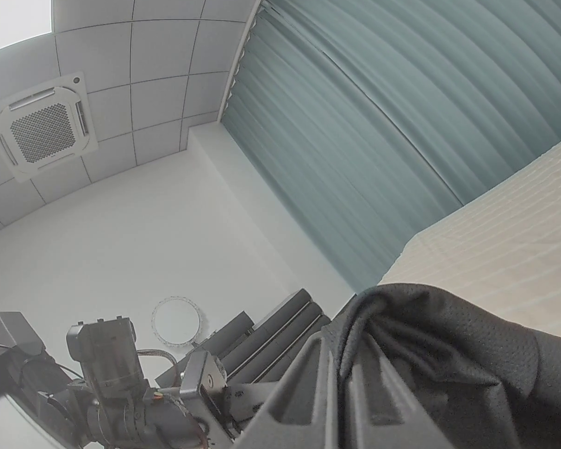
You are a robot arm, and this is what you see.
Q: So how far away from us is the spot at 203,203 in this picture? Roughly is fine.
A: approximately 3.0 m
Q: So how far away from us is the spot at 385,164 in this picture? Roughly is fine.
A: approximately 1.7 m
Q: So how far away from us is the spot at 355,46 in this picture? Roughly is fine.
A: approximately 1.4 m
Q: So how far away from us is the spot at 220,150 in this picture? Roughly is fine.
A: approximately 3.0 m
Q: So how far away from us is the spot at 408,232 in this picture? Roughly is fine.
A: approximately 1.8 m
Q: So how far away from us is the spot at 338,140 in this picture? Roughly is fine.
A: approximately 1.9 m
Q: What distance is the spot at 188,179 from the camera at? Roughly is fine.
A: approximately 3.1 m
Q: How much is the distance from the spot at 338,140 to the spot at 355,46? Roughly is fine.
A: approximately 0.8 m
